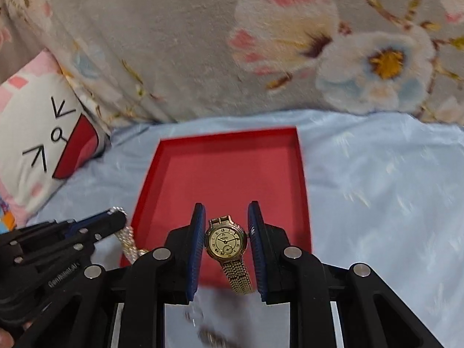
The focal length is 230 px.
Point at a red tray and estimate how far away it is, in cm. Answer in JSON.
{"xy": [220, 171], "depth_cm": 39.0}
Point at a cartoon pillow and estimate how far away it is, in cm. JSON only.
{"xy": [40, 133], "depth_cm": 41.1}
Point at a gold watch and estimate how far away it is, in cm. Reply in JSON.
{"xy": [224, 236], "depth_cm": 10.7}
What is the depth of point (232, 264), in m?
0.109
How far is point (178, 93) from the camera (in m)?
0.458
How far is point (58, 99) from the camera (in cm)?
45.9
